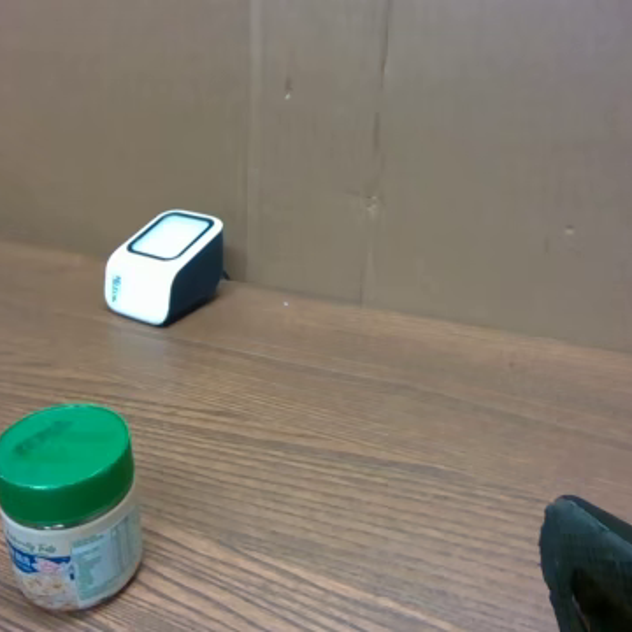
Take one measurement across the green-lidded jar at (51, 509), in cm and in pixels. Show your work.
True span ≈ 6.0 cm
Opposite edges: (2, 517), (134, 497)
Span in pixels = √((134 − 2)² + (517 − 497)²) = 134 px
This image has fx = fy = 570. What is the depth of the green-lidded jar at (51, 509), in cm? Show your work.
Distance = focal length × true span / span in pixels = 570 × 6.0 / 134 = 25.5 cm
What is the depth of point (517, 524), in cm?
34.7
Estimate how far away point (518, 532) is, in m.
0.341
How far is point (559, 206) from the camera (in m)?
0.534
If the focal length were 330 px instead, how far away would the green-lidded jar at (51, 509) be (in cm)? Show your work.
Distance = focal length × true span / span in pixels = 330 × 6.0 / 134 = 14.8 cm
